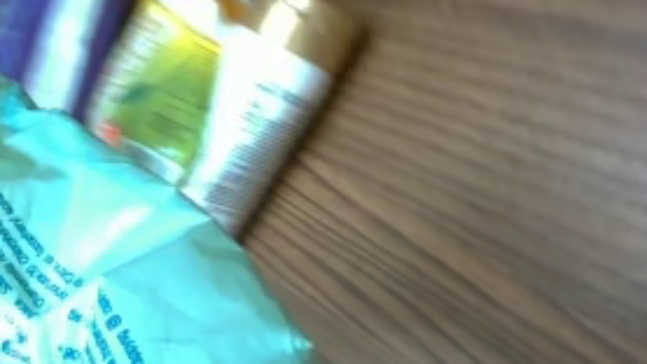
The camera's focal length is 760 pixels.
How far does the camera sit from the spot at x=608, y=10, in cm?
Close to 30.4 cm.

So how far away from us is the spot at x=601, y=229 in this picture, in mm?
Roughly 295 mm.

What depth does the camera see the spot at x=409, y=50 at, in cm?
34.0 cm.

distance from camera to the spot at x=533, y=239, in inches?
Depth: 12.0 in.

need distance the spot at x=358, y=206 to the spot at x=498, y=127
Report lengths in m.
About 0.067 m apart.

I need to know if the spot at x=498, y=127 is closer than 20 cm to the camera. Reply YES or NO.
NO.

